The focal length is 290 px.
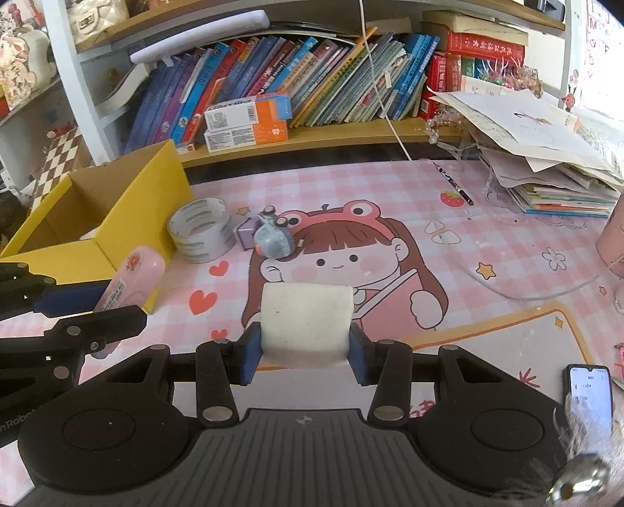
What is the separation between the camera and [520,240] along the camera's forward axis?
1.010 ft

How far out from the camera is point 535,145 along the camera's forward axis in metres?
0.247

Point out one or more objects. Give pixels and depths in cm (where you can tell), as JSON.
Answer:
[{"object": "pen", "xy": [454, 183], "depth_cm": 39.9}, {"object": "white sponge block", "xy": [306, 324], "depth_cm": 13.8}, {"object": "bookshelf", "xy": [312, 90], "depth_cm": 45.9}, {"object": "phone", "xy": [589, 394]}]

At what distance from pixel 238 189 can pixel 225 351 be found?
391mm

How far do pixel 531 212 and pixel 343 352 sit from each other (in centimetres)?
41.0

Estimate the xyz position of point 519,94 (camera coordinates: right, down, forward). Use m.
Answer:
(0.417, -0.317, 0.373)

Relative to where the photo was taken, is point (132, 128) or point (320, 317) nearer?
point (320, 317)

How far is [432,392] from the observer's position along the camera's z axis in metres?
0.204

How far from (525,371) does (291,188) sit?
0.391m

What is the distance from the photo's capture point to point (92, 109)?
1.198 feet

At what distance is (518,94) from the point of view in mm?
374

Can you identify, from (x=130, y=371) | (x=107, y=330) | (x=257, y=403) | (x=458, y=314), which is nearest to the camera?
(x=130, y=371)

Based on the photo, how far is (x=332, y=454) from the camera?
0.142ft

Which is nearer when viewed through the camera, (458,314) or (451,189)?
(458,314)

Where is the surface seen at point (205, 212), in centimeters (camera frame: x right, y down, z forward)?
(-13.3, -6.5, 38.3)

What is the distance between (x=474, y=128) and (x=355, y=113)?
227mm

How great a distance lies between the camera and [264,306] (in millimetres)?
145

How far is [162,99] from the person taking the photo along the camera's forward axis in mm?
450
